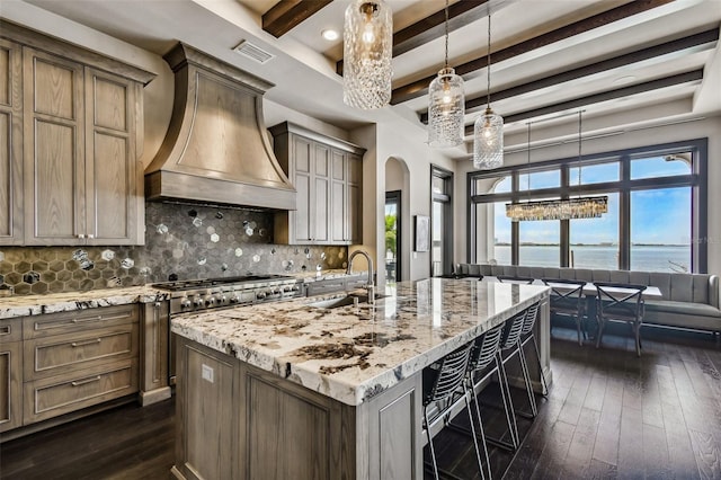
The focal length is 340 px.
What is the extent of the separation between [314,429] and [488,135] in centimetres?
266

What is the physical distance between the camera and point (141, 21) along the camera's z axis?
2.73m

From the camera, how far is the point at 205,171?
3170 mm

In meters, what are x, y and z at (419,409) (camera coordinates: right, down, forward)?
(0.23, 0.65, 1.29)

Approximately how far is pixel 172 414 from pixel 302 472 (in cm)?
192

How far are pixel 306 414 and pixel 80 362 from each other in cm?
228

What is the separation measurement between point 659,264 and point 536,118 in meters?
3.10

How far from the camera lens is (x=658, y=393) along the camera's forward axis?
9.78ft

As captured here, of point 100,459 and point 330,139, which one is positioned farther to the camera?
point 330,139

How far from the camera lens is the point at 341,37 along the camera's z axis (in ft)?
10.9

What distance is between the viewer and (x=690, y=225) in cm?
518

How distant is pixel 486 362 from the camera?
2.11m

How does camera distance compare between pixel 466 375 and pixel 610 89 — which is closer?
pixel 466 375

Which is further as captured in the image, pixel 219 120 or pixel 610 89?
pixel 610 89

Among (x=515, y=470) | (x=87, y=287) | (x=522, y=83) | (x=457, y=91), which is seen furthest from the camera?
(x=522, y=83)

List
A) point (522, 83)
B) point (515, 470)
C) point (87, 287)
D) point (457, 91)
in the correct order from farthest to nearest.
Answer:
point (522, 83), point (87, 287), point (457, 91), point (515, 470)

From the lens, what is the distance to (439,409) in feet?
7.45

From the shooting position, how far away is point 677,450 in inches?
85.1

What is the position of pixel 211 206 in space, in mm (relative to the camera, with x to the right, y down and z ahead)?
(-1660, -370, 3738)

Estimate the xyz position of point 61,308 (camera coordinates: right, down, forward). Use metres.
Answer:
(-2.06, 0.47, 2.32)

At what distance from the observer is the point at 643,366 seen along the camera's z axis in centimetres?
364

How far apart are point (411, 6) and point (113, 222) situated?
316 cm

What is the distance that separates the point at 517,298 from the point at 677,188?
16.0 feet
